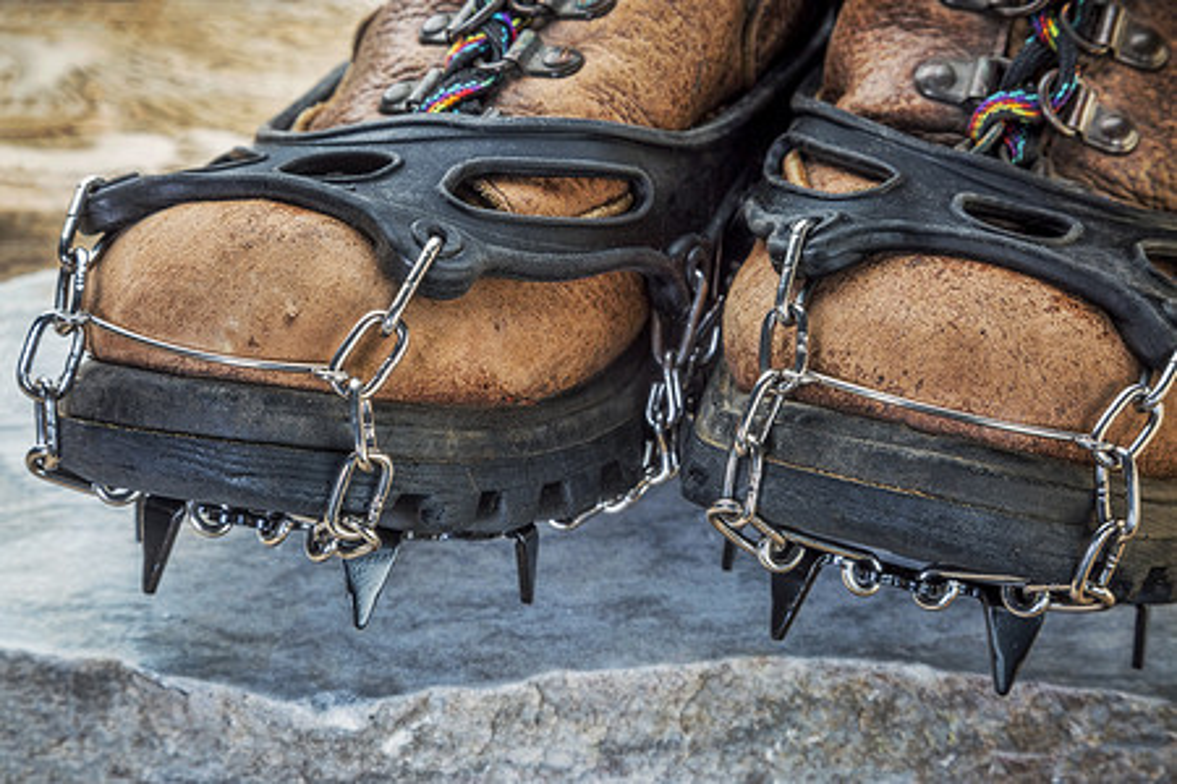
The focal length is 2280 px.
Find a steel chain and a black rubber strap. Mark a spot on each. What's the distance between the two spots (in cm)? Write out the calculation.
Steel chain: pixel (71, 361), depth ~ 43.8 cm
Black rubber strap: pixel (485, 147), depth ~ 46.1 cm
Gap in the image plane ~ 9.0 cm
Depth gap = 46.1 - 43.8 = 2.3 cm
Straight-line distance = sqrt(gap in the image plane**2 + depth gap**2) = sqrt(9.0**2 + 2.3**2) = 9.3 cm
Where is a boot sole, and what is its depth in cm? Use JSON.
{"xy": [323, 440], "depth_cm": 42.5}
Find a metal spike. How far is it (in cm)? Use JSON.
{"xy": [1008, 641], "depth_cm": 43.1}
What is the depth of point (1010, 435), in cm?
41.2
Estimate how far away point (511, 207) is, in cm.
45.9
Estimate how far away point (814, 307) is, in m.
0.43
